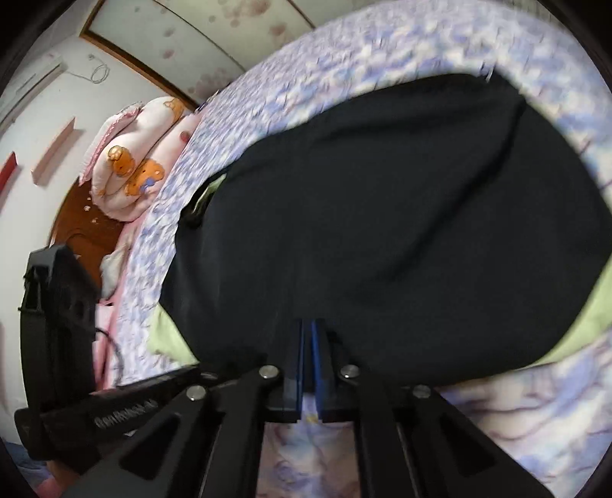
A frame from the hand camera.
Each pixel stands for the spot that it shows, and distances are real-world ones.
Q1. How far apart, point to point, are pixel [234, 88] and pixel [235, 78]?
A1. around 99.1 cm

Q2. How far apart, point to point, are pixel [191, 80] and pixel [360, 375]?
A2. around 247.8 cm

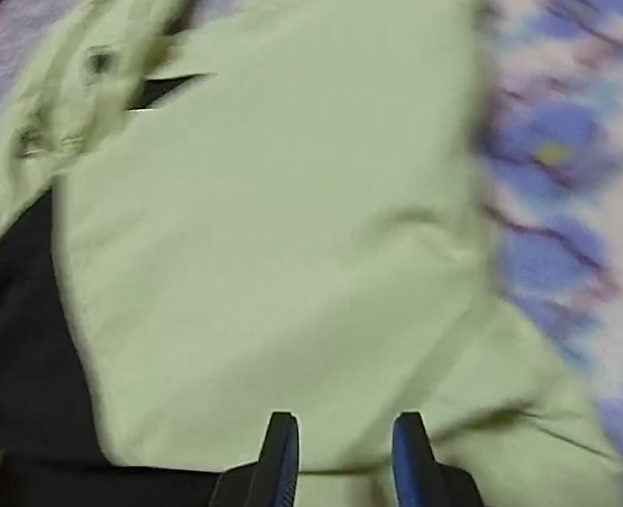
Q3. How far apart, point to point, are pixel [597, 382] and pixel [192, 17]?
A3. around 35.9 cm

Q4. How far apart, point to point, are pixel [248, 55] and pixel [111, 102]?
A4. around 12.0 cm

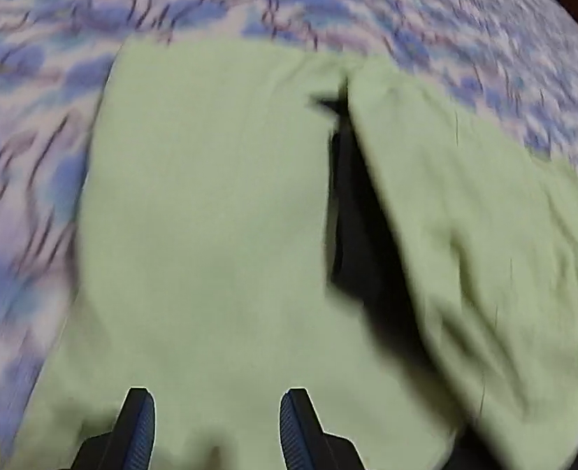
Q5. How far apart, point to point, are pixel [512, 284] and pixel [395, 222]?
A5. around 8.9 cm

Q6. How far apart, point to point, are pixel [155, 205] and pixel [465, 63]?
A6. around 40.4 cm

